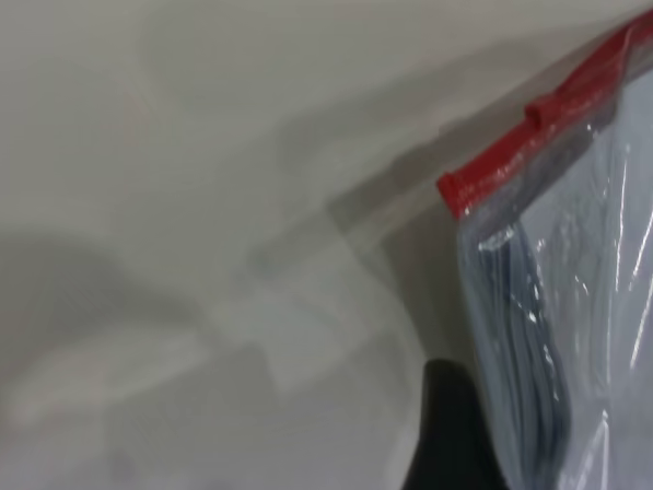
estimated 3D distance, point [115, 333] to point [198, 11]: 3.4 inches
point [115, 333] observed depth: 6.2 inches
point [257, 85] depth from viewpoint: 7.3 inches
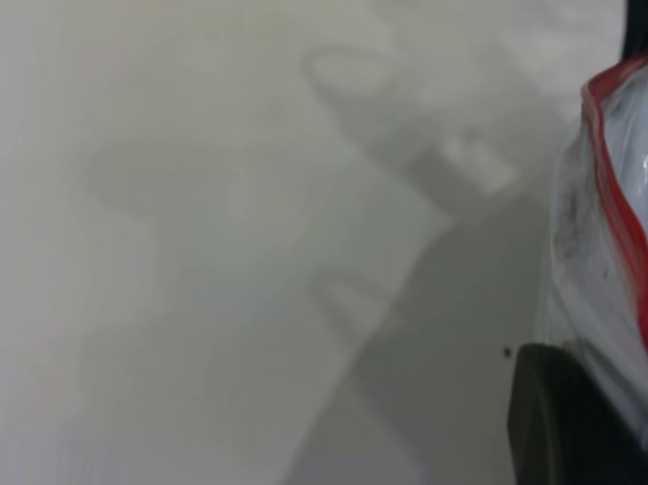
estimated 3D distance, point [235, 232] to point [63, 274]: 2.8 inches
point [351, 204] observed depth: 11.8 inches
point [94, 220] depth from viewpoint: 10.7 inches
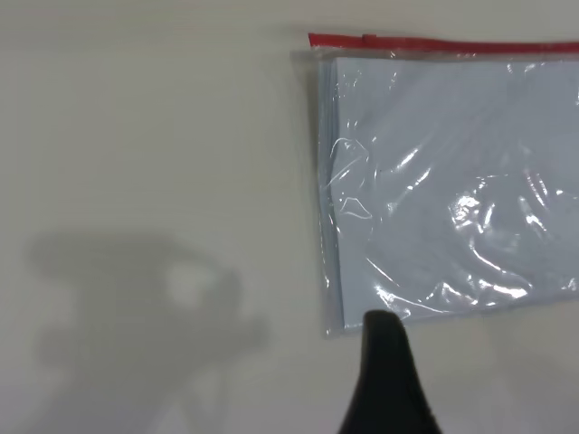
estimated 3D distance, point [444, 81] to point [447, 14]: 2.7 inches
point [165, 63] observed depth: 17.2 inches
point [145, 239] depth from viewpoint: 16.5 inches
